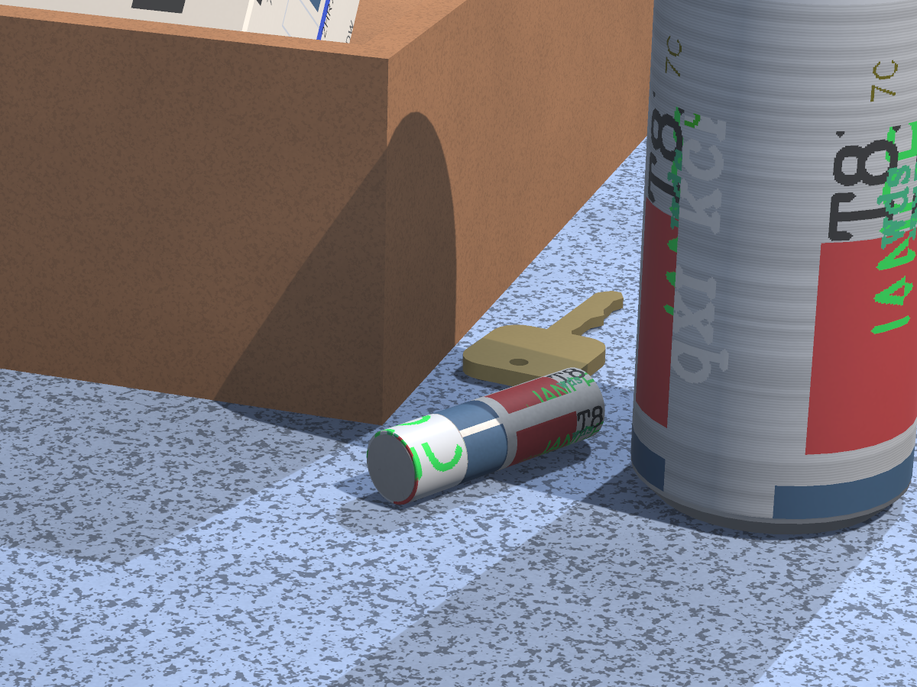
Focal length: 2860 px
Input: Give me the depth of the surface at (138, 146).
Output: approx. 56.2 cm
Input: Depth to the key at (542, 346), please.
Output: approx. 59.9 cm
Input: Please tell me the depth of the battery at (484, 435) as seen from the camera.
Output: approx. 53.5 cm
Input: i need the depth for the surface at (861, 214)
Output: approx. 49.8 cm
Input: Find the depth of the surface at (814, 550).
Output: approx. 51.7 cm
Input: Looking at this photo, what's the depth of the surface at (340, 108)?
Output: approx. 54.6 cm
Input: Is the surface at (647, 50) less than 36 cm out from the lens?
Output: no
